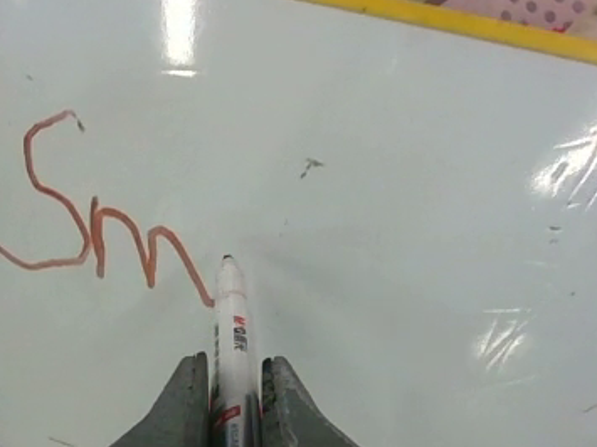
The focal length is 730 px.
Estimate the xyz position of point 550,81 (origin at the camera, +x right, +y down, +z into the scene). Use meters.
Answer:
(0.067, -0.038, 0.205)

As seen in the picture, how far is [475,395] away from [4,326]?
0.163 metres

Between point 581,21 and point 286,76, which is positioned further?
point 581,21

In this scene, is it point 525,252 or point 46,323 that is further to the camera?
point 46,323

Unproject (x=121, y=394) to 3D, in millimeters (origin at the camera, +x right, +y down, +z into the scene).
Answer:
(-63, 61, 250)

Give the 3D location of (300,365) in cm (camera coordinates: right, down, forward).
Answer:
(0.0, 4.7, 23.6)

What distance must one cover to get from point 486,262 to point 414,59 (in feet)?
0.205

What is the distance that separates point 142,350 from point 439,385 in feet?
0.327

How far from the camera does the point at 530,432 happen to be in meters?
0.230

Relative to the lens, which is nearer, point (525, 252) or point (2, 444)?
point (525, 252)

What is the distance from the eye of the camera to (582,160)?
20.8 cm

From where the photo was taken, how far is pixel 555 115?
0.206 meters

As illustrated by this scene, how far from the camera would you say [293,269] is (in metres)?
0.228

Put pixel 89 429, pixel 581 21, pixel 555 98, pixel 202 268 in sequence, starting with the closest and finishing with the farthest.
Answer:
pixel 555 98 → pixel 202 268 → pixel 89 429 → pixel 581 21

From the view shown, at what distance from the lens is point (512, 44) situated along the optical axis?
0.204 metres

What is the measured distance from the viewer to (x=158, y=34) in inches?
8.53

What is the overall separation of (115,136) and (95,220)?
0.095ft

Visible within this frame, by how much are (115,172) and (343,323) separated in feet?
0.285

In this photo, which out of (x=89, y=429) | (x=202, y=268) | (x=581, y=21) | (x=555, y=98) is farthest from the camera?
(x=581, y=21)

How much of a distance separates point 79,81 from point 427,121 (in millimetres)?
106

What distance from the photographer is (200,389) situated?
0.391ft

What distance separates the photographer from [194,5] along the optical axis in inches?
8.39

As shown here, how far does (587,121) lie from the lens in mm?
206
